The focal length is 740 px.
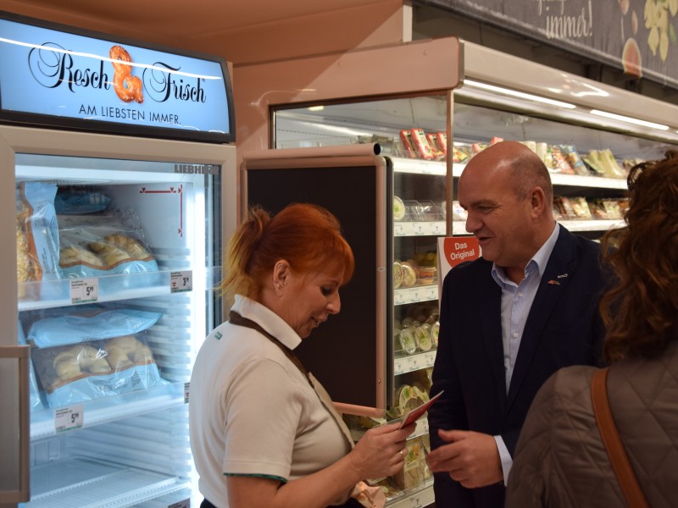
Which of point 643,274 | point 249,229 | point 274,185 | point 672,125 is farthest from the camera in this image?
point 672,125

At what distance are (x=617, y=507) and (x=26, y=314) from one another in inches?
81.6

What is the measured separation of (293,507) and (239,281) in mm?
590

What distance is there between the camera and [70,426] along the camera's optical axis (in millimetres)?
2373

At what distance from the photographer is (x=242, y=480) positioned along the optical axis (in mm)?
1664

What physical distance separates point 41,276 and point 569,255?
1689 millimetres

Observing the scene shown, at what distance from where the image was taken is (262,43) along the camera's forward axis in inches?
158

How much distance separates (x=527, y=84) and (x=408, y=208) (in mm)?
825

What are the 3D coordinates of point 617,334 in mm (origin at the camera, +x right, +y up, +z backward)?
(470, -137, -1240)

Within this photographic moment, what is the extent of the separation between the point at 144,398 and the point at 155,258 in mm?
562

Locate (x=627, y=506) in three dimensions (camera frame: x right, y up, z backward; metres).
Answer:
(0.46, -0.40, -1.16)

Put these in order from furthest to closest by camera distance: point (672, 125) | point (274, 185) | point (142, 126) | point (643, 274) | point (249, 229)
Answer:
point (672, 125)
point (274, 185)
point (142, 126)
point (249, 229)
point (643, 274)

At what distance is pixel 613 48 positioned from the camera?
17.5ft

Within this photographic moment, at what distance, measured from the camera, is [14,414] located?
2.14 m

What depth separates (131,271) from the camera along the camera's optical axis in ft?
9.21

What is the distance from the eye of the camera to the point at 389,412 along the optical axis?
138 inches

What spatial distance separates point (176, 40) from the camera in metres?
4.04

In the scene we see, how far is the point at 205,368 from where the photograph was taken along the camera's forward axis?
1.85 meters

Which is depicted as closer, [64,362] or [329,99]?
[64,362]

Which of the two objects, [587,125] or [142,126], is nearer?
[142,126]

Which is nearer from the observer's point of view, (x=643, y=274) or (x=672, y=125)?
(x=643, y=274)

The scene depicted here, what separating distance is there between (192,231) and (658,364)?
2032 mm

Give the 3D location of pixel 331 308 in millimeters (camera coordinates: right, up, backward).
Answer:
(-20, -150, -2030)
